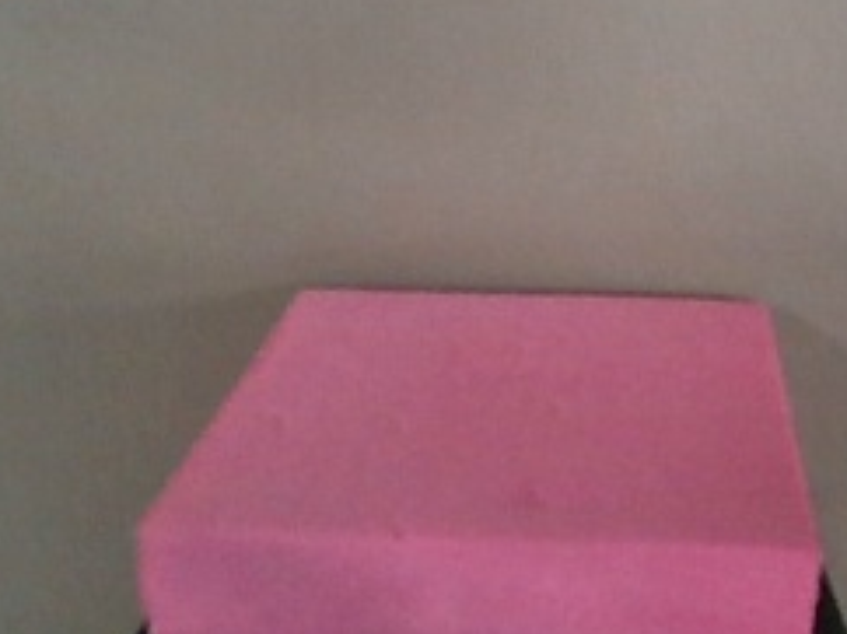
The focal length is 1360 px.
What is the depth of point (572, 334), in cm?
15.3
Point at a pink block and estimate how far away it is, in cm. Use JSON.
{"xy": [481, 558], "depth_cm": 11.1}
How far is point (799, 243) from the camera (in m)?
0.168
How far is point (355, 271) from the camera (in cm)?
17.1
